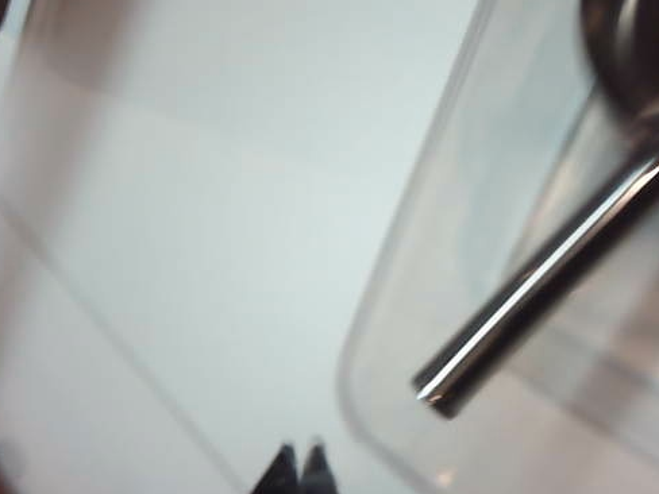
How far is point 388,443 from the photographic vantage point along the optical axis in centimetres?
30.4

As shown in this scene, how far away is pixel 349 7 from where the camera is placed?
29.6 centimetres

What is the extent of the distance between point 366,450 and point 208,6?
0.258m

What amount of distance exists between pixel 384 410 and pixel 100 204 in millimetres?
241

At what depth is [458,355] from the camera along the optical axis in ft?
0.615

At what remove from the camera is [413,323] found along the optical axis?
0.292 metres

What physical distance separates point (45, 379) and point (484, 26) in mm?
393

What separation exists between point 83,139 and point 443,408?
337mm

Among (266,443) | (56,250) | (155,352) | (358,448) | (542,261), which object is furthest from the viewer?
(56,250)

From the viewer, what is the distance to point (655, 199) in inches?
6.82

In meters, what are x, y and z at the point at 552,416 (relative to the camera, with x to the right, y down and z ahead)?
(0.094, 0.072, 0.258)

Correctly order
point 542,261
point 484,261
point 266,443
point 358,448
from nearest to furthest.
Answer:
point 542,261, point 484,261, point 358,448, point 266,443

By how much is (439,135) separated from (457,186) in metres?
0.025

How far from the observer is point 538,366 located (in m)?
0.260

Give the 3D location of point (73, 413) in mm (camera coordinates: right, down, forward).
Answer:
(-179, 117, 447)

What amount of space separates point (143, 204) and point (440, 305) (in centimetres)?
21.1

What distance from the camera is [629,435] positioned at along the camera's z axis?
0.241 metres

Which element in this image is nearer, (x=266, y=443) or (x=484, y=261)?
(x=484, y=261)

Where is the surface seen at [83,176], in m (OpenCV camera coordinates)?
(-0.168, -0.049, 0.430)

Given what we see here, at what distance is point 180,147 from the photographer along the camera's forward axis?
0.373 metres

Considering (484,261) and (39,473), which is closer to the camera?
(484,261)

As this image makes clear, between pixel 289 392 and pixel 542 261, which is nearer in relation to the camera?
pixel 542 261

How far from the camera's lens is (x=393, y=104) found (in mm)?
288
